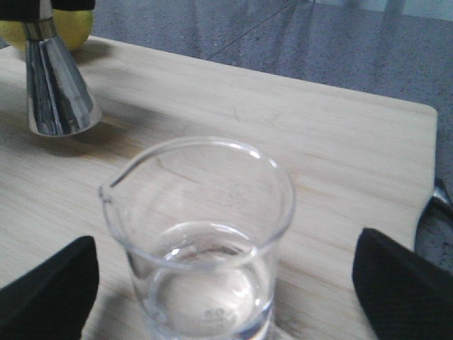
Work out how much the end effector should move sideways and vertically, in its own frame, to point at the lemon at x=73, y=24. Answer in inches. left by 5.0 in / up by 3.0 in
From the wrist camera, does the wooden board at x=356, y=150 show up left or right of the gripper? right
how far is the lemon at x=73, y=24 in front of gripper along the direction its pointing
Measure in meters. ~0.216 m
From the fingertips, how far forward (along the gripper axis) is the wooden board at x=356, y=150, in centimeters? ~9.7 cm
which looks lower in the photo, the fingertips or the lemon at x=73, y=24 the fingertips
